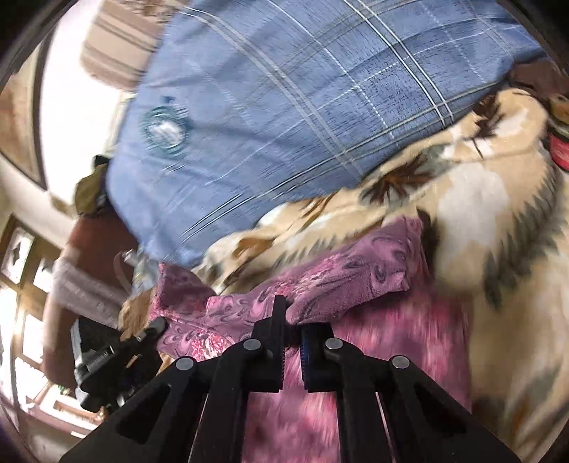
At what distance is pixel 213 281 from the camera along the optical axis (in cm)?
46.9

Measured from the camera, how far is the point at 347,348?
7.4cm

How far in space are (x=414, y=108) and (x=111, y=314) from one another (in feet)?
3.29

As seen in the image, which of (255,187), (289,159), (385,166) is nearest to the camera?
(385,166)

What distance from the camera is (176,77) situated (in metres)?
0.26

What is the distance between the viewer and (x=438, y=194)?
7.69 inches

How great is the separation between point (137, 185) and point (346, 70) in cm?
56.5

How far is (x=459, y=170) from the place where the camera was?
0.18 metres

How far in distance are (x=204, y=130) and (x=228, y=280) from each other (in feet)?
0.96

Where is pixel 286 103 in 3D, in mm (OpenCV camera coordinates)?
(-2, -194, 257)

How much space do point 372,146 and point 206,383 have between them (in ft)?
0.99

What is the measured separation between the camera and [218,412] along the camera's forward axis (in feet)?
0.15

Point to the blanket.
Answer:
(498,214)

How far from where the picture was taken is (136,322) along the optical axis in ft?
1.76

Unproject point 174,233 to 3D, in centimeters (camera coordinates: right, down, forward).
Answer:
(-31.2, -2.8, 54.7)

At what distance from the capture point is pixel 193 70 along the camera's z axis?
0.811ft

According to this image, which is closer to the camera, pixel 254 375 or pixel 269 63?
pixel 254 375

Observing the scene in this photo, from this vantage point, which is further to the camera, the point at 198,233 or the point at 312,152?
the point at 198,233
